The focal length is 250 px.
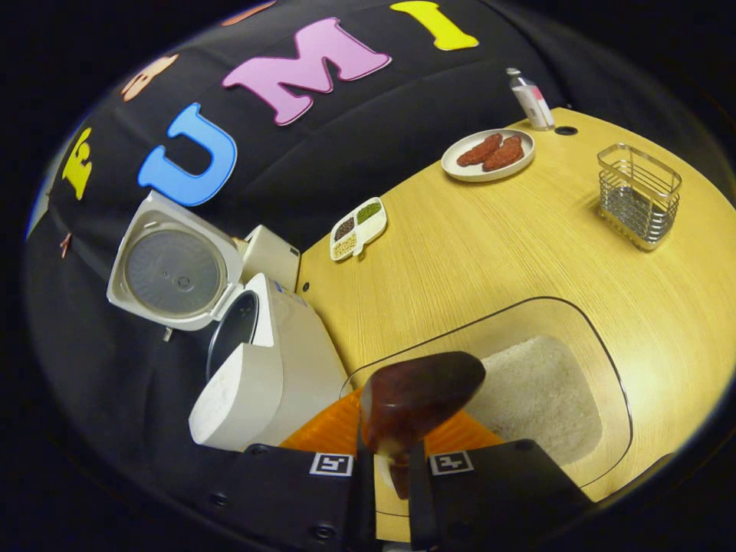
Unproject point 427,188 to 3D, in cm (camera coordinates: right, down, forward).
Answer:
(12.9, -22.4, 50.6)

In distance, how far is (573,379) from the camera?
0.140 metres

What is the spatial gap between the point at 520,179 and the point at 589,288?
0.868ft

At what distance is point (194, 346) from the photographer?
0.715 meters

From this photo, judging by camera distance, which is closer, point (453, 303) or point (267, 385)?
point (267, 385)

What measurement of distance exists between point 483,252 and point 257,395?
1.093 ft

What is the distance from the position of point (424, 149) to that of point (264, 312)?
2.116 feet

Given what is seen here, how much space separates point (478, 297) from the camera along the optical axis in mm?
282

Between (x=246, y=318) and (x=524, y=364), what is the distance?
0.433 metres

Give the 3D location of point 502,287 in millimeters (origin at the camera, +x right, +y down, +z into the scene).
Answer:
(163, 15, 267)

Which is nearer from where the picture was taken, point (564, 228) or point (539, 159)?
point (564, 228)

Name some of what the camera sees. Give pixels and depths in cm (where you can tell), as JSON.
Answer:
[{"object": "small bottle", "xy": [530, 97]}, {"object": "spoon", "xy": [421, 399], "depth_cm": 6.1}, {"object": "rice container", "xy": [617, 384]}, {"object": "cooker", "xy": [263, 367]}, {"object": "wire chopstick holder", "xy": [638, 195]}]

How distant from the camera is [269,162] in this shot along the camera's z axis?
573 mm

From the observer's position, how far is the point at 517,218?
307mm

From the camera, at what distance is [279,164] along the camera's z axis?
585mm

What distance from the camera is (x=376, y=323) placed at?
371mm

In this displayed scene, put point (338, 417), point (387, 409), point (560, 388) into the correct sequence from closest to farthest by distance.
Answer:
point (387, 409) → point (338, 417) → point (560, 388)

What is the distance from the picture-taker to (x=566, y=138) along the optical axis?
0.310 meters
